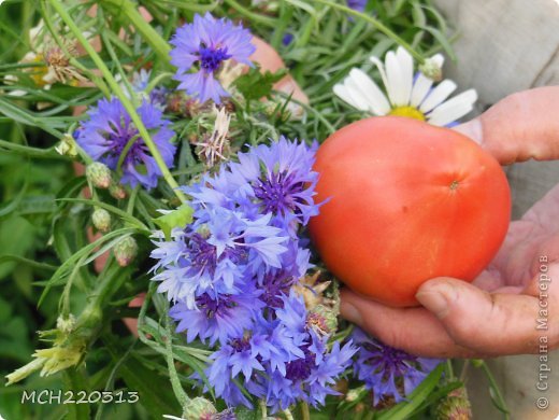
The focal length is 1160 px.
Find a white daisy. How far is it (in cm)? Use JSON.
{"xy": [405, 92], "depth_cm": 53.9}
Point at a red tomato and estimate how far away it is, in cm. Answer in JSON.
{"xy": [406, 207], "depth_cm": 42.2}
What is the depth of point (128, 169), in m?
0.448
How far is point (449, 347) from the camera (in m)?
0.466
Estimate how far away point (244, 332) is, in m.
0.398
